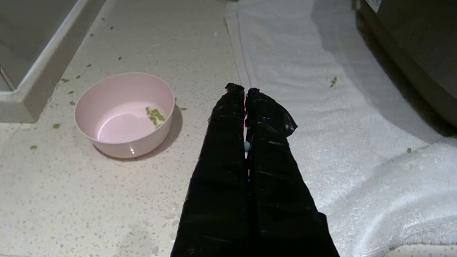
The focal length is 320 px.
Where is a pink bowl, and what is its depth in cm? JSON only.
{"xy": [120, 105], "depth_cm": 42.0}
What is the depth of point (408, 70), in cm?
39.0
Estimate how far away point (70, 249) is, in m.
0.311
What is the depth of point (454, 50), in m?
0.317
